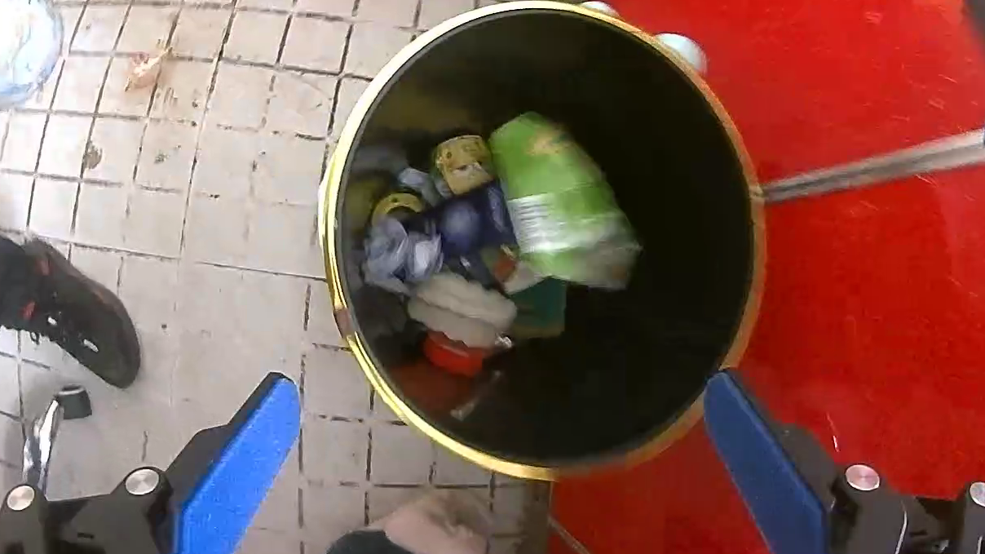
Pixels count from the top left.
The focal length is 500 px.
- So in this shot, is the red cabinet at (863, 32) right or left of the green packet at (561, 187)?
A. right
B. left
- A.
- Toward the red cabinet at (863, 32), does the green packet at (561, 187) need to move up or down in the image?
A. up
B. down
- A.
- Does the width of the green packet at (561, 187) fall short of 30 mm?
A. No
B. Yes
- A.
